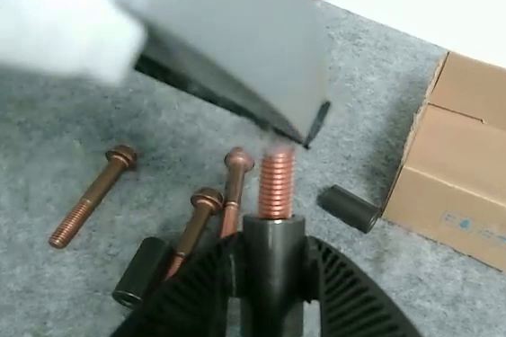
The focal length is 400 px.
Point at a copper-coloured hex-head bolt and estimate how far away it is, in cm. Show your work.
Position in the image: (122, 157)
Edges: (48, 243), (130, 148)
Size in the image = sqrt((130 - 48)**2 + (243 - 148)**2) = 125 px
True size ~ 7.4 cm
Distance = focal length * true size / size in the image = 400 * 7.4 / 125 = 23.7 cm
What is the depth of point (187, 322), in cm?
8.5
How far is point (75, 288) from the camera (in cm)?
20.9
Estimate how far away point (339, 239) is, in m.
0.249
